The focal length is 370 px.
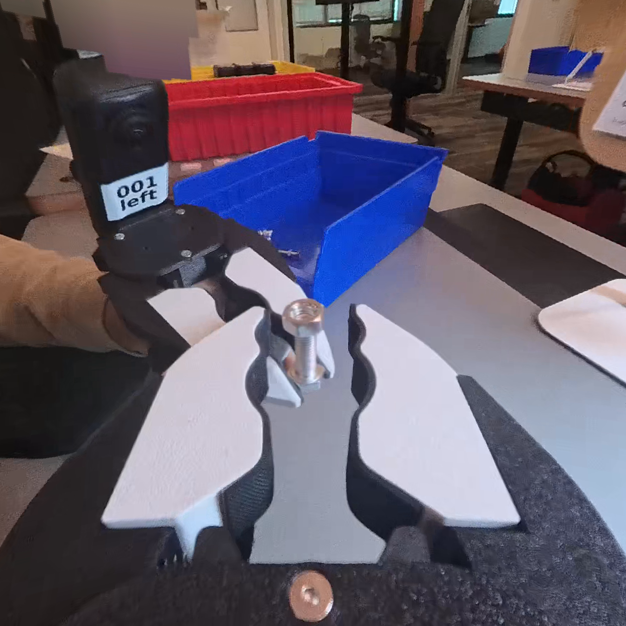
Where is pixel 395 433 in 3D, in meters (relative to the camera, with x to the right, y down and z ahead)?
(0.017, 0.026, 0.077)

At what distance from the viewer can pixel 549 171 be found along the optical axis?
6.256 ft

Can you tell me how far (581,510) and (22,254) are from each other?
0.408m

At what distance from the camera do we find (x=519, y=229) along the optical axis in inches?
21.41

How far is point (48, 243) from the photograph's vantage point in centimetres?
54.6

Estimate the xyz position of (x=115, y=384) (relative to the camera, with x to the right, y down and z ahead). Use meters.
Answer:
(-0.162, 0.059, 0.302)

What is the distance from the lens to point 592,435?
0.273m

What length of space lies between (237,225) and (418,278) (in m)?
0.272

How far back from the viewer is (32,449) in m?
0.264

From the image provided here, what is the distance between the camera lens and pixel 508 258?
478mm

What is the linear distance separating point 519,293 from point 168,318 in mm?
384

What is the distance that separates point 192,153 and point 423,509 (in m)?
0.814

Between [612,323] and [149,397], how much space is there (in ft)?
1.431

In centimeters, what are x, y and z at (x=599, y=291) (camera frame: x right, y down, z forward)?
(31.1, -2.1, 40.9)

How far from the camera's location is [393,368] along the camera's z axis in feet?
0.315

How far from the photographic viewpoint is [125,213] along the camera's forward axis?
0.222 meters

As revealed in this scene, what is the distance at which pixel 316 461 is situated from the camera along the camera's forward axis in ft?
0.861

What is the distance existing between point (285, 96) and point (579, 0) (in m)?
1.719
